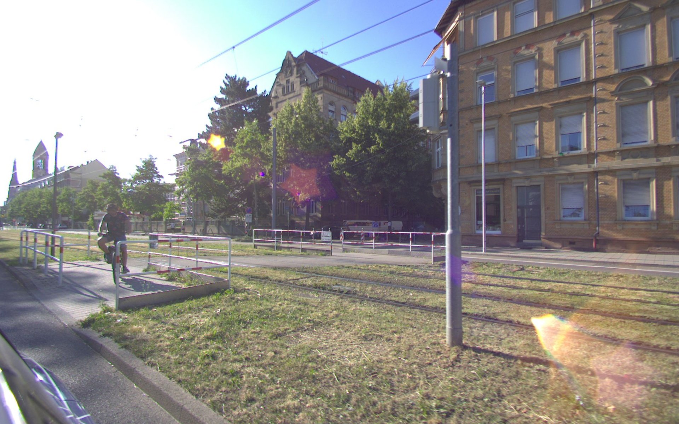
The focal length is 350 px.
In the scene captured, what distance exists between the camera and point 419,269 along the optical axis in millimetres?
10404

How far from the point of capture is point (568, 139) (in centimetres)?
1987

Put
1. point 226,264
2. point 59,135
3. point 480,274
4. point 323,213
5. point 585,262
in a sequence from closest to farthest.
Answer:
1. point 480,274
2. point 226,264
3. point 59,135
4. point 585,262
5. point 323,213

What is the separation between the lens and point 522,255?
16.9m

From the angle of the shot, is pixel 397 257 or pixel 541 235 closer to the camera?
pixel 397 257

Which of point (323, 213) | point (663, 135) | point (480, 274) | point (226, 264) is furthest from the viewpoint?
point (323, 213)

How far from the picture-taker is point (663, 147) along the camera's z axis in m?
16.6

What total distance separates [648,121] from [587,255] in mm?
7180

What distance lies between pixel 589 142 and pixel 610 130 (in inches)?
39.1

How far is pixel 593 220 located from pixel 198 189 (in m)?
34.0

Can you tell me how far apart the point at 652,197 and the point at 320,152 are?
2218 centimetres

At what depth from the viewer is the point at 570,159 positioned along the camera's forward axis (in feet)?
63.2

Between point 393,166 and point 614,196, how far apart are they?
1329 centimetres

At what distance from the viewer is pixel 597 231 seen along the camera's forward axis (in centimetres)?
1833

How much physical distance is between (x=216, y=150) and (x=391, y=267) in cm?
3850

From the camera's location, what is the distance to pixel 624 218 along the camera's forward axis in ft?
57.7

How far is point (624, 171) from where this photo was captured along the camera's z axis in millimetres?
17554

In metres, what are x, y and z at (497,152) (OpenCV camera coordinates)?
(10.06, -3.50, 21.80)

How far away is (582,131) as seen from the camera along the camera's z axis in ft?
62.0

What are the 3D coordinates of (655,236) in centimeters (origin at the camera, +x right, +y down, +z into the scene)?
(1521, 118, 1670)

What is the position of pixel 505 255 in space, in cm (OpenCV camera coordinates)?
(835, 211, 1723)

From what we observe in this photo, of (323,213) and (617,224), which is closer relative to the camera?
(617,224)

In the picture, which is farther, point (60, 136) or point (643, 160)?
point (643, 160)
